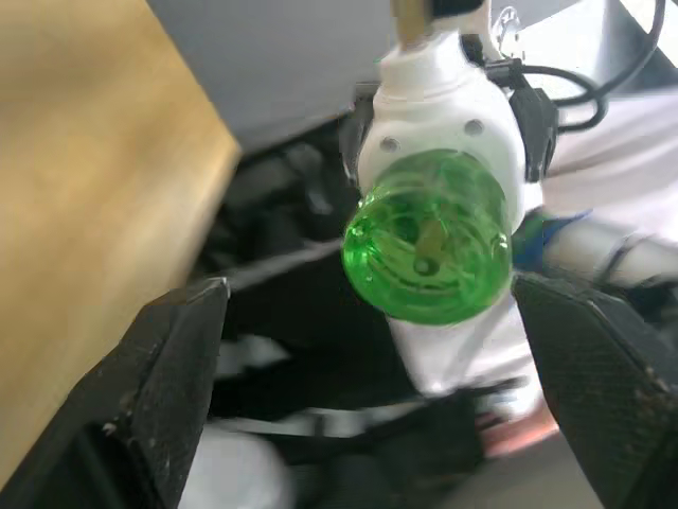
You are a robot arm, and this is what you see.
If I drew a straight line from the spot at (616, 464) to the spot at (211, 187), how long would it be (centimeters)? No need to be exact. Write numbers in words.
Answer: Fifty-three centimetres
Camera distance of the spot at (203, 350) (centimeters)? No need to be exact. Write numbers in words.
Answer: Nine centimetres
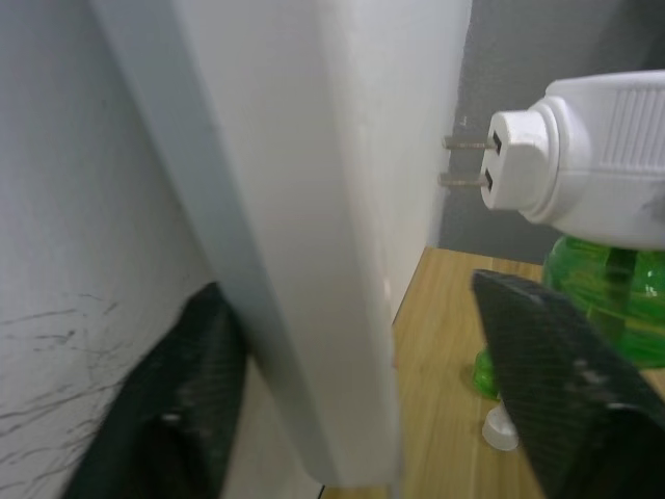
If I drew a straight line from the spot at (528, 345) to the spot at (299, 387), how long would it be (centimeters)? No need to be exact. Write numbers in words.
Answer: Five centimetres
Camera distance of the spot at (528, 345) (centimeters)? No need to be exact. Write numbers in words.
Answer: Seven centimetres
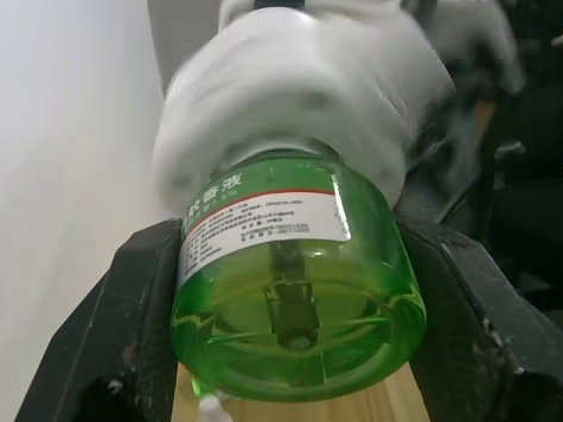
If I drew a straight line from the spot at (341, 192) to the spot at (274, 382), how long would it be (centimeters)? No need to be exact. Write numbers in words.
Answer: Three centimetres
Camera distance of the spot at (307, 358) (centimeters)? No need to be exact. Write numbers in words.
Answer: Eight centimetres
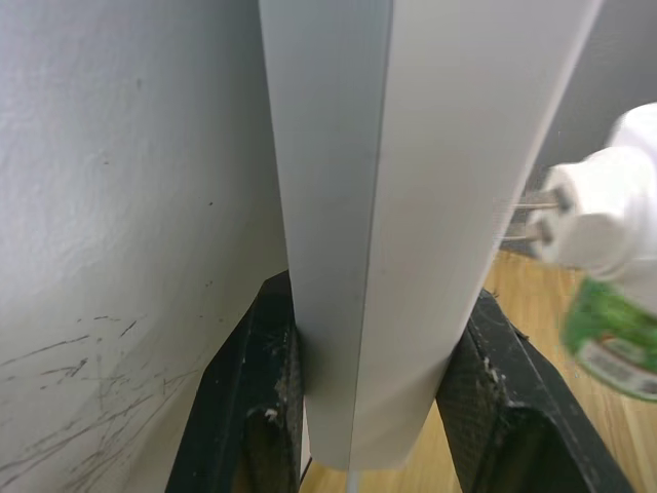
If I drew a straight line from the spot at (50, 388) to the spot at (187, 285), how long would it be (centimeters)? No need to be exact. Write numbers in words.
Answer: Three centimetres
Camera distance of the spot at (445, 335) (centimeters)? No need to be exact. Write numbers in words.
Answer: Seven centimetres
